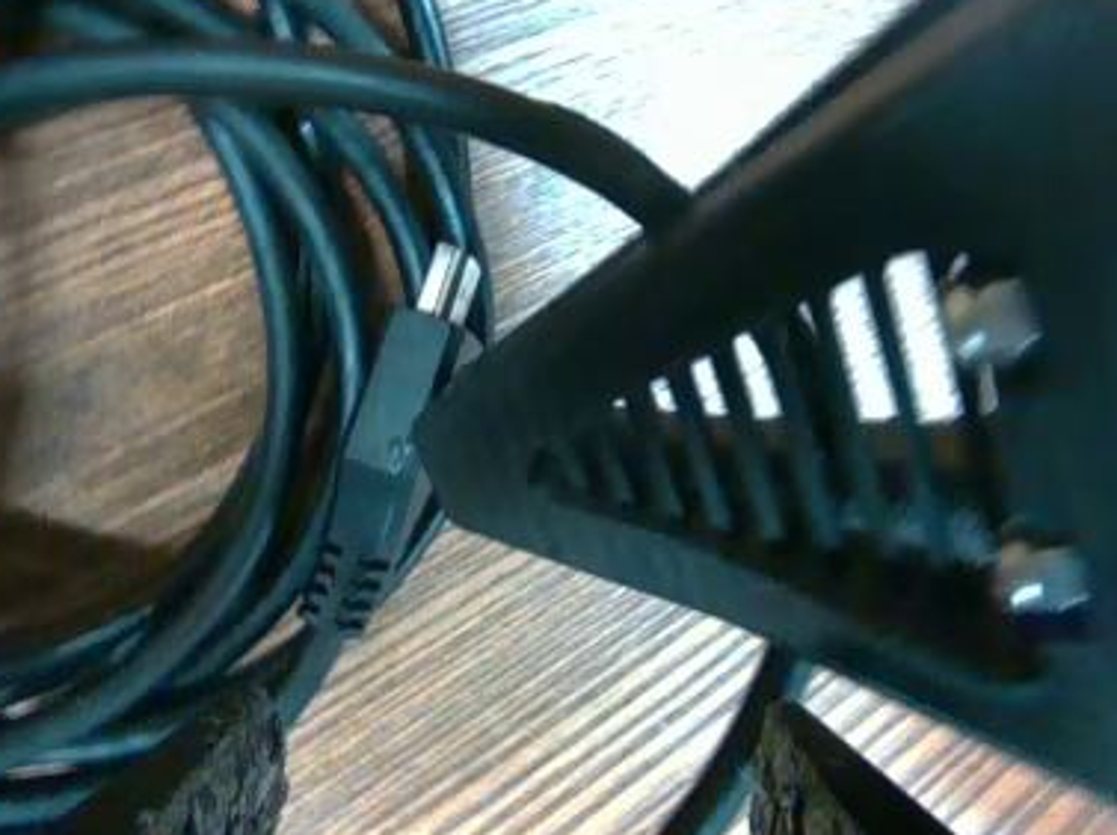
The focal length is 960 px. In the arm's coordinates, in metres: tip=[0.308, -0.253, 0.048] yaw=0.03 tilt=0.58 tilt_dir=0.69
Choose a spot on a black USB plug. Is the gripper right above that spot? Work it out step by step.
Black USB plug: pixel (425, 350)
Where the gripper would land: (385, 617)
Offset right in the image ≈ 0.001 m
Offset up in the image ≈ 0.038 m
Image right, in the arm's axes = (cos(yaw), sin(yaw)) = (cos(0.03), sin(0.03)) = (1.000, 0.030)
Image up, in the arm's axes = (-sin(yaw), cos(yaw)) = (-0.030, 1.000)
Move = offset right × image right + offset up × image up = 0.001 × (1.000, 0.030) + 0.038 × (-0.030, 1.000) = (0.000, 0.038) m
Goal = tip + move = (0.308, -0.253) + (0.000, 0.038) = (0.308, -0.215) m
Distance to move = √(0.000² + 0.038²) = 0.038 m
Lined up (within 0.02 m)? 0.038 ≥ 0.02, so no
